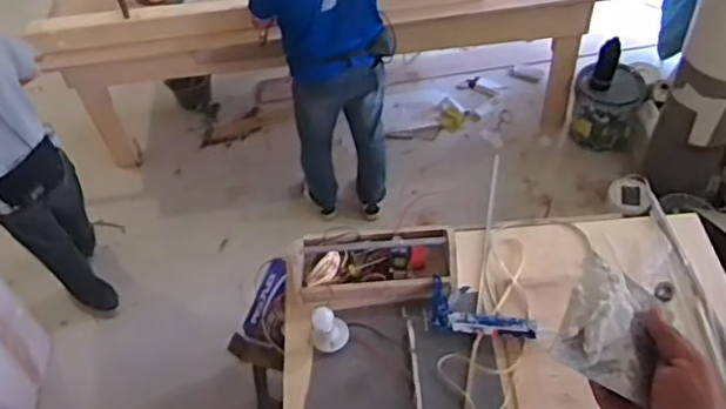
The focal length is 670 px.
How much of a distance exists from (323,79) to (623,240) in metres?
1.141

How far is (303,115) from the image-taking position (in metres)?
2.541

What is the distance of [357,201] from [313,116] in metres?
0.535

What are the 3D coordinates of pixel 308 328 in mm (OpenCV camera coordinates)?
(-141, 320, 1741)

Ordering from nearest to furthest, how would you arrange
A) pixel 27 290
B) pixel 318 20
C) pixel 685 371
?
pixel 685 371 < pixel 318 20 < pixel 27 290

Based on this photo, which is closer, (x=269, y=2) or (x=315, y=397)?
(x=315, y=397)

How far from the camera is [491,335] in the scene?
1.699 meters

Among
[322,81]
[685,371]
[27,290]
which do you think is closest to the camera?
[685,371]

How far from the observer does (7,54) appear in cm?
200.6

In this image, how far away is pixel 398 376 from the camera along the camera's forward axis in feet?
5.465

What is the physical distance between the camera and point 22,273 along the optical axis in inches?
103.89

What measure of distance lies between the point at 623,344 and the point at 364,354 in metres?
1.199

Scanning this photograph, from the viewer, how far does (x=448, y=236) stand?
179.6 cm

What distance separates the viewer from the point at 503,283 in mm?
1809

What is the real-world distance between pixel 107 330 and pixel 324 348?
4.276ft

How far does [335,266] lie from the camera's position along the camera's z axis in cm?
178.1

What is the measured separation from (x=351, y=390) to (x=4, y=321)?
56.77 inches

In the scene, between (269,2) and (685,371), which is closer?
(685,371)

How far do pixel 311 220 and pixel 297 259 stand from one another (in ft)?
3.830

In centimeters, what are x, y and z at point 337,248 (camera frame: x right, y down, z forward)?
(-6.8, 11.9, 181.6)

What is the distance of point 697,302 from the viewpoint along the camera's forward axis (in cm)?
171.3

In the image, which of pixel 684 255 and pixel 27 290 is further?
pixel 27 290

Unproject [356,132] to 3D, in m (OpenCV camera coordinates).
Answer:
(-0.025, -0.284, 2.643)
